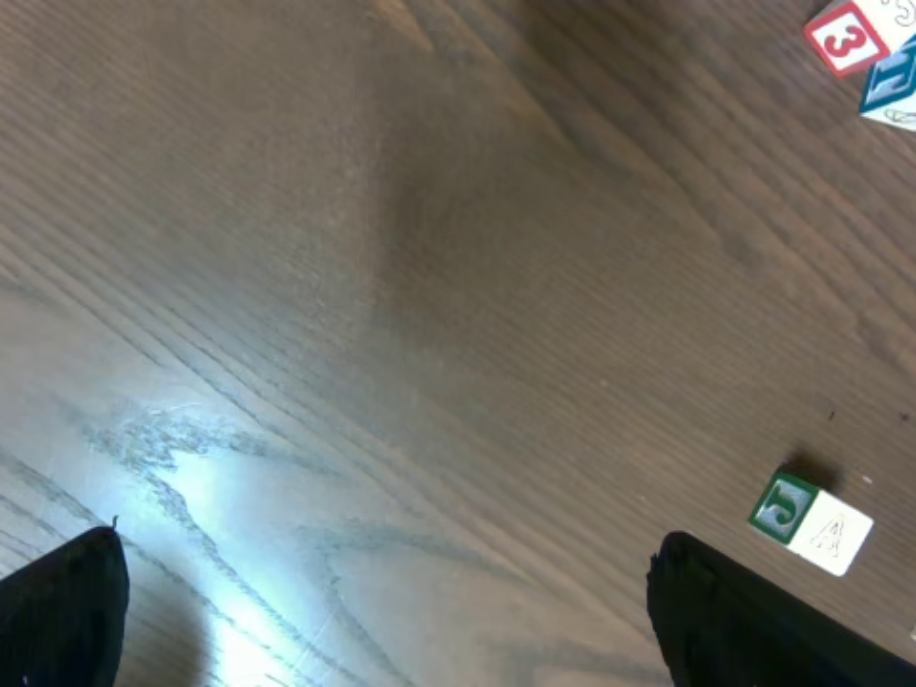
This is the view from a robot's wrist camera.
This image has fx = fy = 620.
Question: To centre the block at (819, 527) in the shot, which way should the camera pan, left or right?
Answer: right

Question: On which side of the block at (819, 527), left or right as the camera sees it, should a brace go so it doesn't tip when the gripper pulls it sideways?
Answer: left

